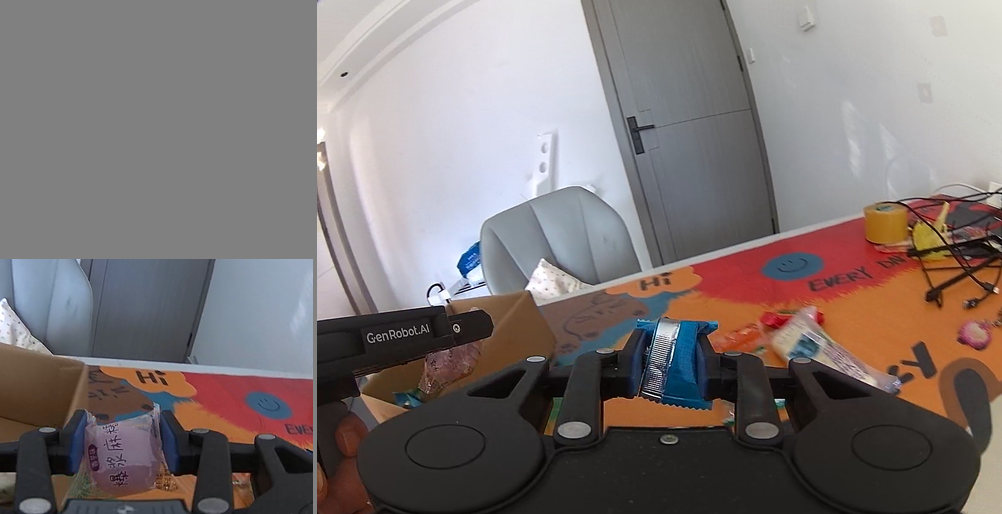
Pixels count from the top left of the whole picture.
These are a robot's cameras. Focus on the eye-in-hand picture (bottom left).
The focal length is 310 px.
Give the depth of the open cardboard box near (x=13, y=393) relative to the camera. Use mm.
~312 millimetres
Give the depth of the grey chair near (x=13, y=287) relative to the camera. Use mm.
~791 millimetres
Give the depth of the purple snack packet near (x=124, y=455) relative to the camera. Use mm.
~130 millimetres
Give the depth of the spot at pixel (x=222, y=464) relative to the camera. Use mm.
~85 millimetres
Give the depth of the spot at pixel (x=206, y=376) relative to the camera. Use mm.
~580 millimetres
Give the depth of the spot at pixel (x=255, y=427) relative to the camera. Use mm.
~461 millimetres
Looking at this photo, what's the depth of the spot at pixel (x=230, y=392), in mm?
~542 millimetres
